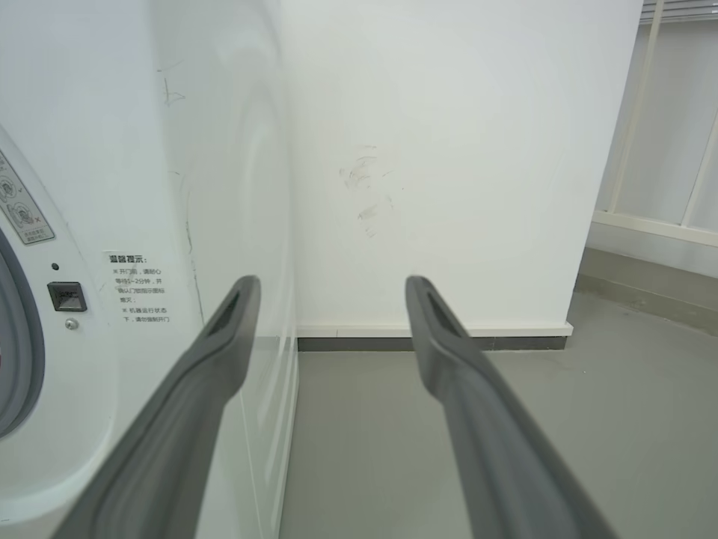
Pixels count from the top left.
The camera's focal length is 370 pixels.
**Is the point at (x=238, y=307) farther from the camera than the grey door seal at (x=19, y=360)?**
No

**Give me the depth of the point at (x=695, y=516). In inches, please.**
23.4 in

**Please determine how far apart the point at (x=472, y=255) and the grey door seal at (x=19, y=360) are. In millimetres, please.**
837 mm

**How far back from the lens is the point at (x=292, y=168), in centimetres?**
81.0 cm

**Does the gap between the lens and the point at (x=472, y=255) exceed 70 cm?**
Yes

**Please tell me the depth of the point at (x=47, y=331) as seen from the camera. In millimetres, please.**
251 mm

